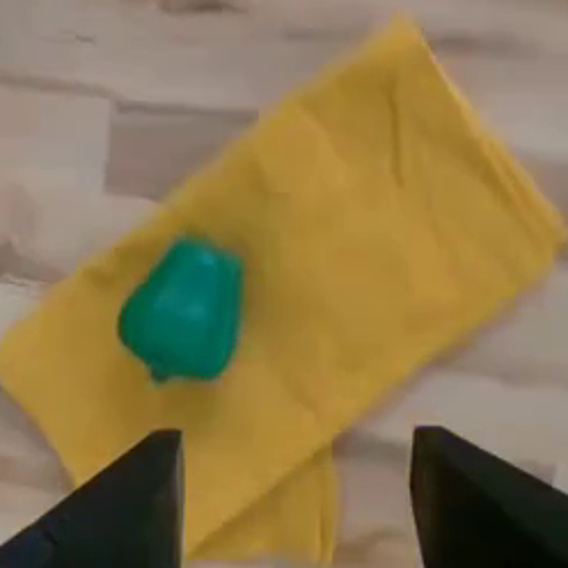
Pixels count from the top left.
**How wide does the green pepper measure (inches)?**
1.9 inches.

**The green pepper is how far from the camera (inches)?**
11.1 inches.

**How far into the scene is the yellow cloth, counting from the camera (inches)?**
11.8 inches.

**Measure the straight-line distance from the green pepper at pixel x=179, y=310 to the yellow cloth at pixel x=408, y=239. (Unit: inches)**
3.8 inches.

